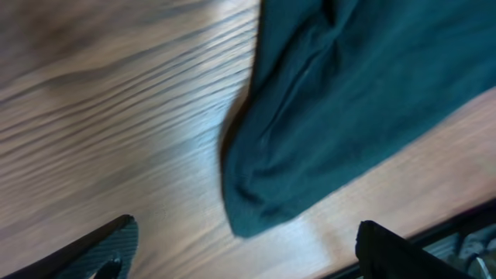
Q: Is the dark fabric near (370, 66) less than 0.19 meters away from the gripper tips or not?
a: Yes b: No
A: a: Yes
